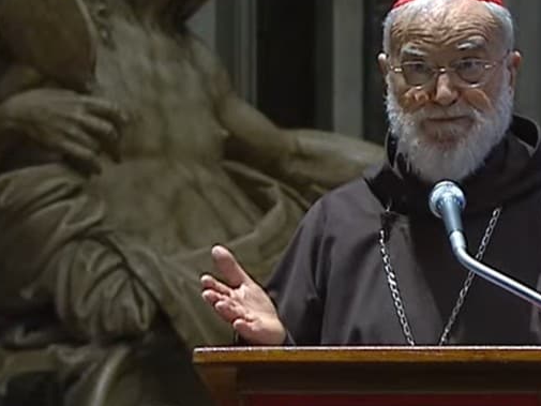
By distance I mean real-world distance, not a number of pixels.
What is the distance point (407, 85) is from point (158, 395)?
20.9 ft

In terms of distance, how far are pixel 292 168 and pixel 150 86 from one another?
1.76 ft

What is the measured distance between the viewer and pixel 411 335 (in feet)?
34.4

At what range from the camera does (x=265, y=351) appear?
913cm

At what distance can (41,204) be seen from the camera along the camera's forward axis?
648 inches

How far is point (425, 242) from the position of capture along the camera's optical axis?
10595 millimetres

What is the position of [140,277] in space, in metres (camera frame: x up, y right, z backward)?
(-0.16, -0.28, -16.55)

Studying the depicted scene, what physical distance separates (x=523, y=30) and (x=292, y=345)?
8.48 meters

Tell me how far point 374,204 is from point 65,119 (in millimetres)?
5782

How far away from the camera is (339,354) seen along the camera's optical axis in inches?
358

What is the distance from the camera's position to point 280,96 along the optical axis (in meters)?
19.1

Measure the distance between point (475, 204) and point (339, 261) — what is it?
0.21 metres

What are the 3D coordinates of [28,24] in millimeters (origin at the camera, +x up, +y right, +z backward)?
(383, -518, -16471)

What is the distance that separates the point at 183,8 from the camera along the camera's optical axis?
1750 centimetres

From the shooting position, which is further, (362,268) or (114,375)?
(114,375)

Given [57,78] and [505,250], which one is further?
[57,78]

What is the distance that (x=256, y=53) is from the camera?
19.0 meters

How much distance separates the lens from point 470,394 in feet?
29.9

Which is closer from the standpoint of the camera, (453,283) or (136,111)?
(453,283)

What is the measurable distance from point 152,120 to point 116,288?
0.73 m

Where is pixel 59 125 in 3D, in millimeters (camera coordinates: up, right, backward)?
(165, -452, -16469)
